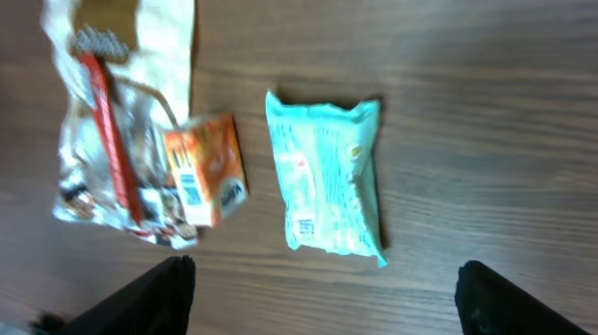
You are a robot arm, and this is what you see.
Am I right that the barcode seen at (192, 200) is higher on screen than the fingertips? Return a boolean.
True
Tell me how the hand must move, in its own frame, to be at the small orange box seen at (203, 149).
8.8 cm left / 4.4 cm down / 16.5 cm forward
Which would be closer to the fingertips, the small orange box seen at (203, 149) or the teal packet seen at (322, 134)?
The teal packet
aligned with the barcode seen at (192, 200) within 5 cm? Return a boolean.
False
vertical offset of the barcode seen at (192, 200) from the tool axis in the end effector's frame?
7.9 cm down
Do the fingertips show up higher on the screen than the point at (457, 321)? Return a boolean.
True
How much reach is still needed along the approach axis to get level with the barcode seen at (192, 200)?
15.3 cm
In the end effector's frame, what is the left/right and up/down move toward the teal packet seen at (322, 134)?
0.4 cm left / 2.5 cm down
